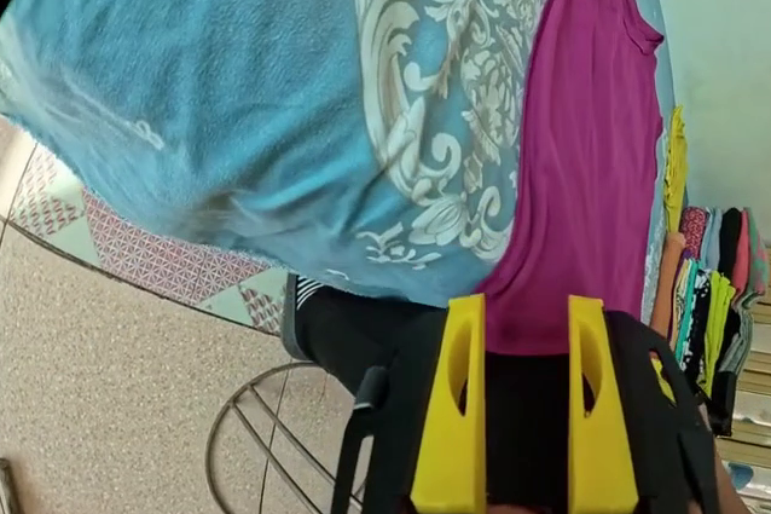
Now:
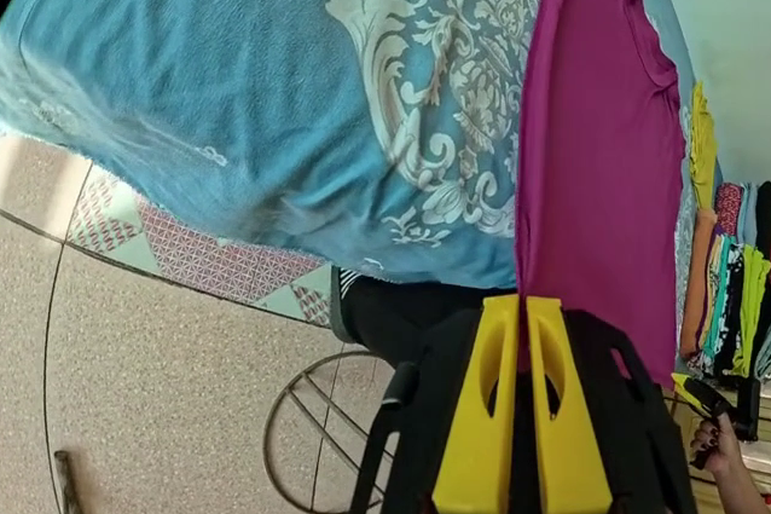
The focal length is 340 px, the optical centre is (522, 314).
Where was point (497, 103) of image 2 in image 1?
[506, 105]
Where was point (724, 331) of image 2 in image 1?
[688, 355]
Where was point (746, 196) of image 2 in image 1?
[711, 221]
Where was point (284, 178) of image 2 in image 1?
[235, 173]
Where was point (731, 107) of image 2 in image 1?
[706, 132]
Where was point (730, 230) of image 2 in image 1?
[695, 254]
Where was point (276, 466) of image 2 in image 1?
[219, 484]
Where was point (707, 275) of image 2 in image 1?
[673, 298]
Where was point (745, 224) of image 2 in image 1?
[708, 248]
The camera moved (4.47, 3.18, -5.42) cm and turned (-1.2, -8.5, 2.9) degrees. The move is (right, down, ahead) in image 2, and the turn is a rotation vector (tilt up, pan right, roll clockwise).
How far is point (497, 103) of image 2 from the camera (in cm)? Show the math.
Same point in image 1: (506, 105)
Lens distortion: too large to triangulate
Depth by eye ~ 33.3 cm
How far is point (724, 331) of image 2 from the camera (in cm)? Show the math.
Same point in image 1: (688, 355)
Lens distortion: too large to triangulate
Depth by eye ~ 113.8 cm
